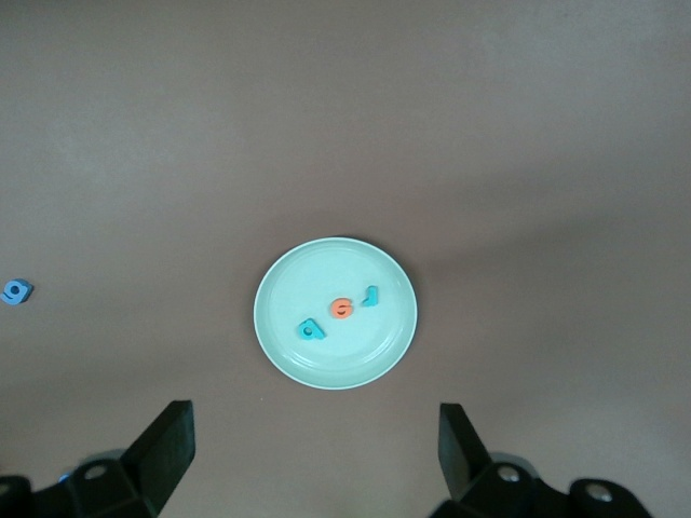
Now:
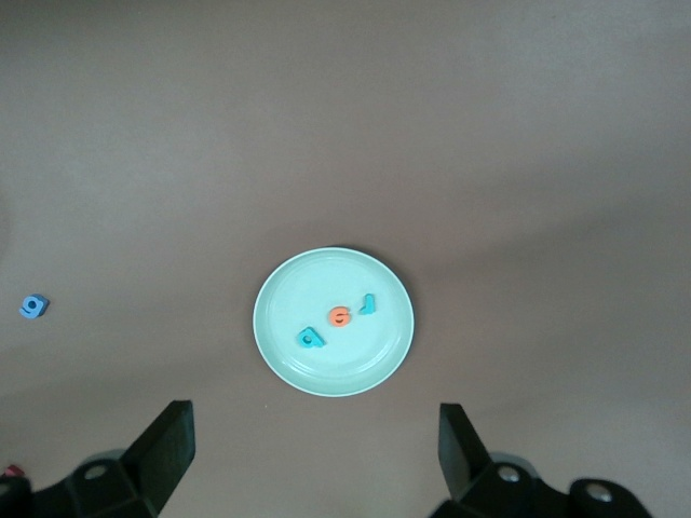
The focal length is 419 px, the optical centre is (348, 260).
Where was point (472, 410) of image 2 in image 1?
[471, 405]
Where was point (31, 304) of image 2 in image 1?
[14, 290]
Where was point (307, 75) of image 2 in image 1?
[318, 59]
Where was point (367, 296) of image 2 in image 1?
[370, 287]
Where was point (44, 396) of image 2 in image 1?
[25, 388]
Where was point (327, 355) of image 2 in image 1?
[328, 347]
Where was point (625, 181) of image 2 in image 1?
[626, 181]
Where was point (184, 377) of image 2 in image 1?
[177, 368]
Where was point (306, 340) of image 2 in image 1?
[306, 332]
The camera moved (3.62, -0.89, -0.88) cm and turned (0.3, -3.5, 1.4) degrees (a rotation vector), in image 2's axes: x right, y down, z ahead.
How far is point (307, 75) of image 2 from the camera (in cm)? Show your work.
Match in image 1: (318, 59)
Lens distortion: small
With the camera's turn undone = (318, 59) rotated by (-0.3, 3.5, -1.4) degrees = (339, 63)
Parallax in x = 339 - 307 = 32 px
Pixels from centre = 339 - 348 = -9 px
Depth = (focal length * move right - pixels from centre * move ahead) / parallax = (419 * 3.62 - (-9) * (-0.88)) / 32 = (1516.78 - 7.92) / 32 = 1508.86 / 32 = 47.2 cm
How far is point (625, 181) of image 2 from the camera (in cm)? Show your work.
Match in image 1: (626, 181)
Lens distortion: small
With the camera's turn undone = (626, 181) rotated by (-0.3, 3.5, -1.4) degrees = (662, 172)
Parallax in x = 662 - 625 = 37 px
Pixels from centre = 662 - 348 = 314 px
Depth = (focal length * move right - pixels from centre * move ahead) / parallax = (419 * 3.62 - 314 * (-0.88)) / 37 = (1516.78 - (-276.32)) / 37 = 1793.1 / 37 = 48.5 cm
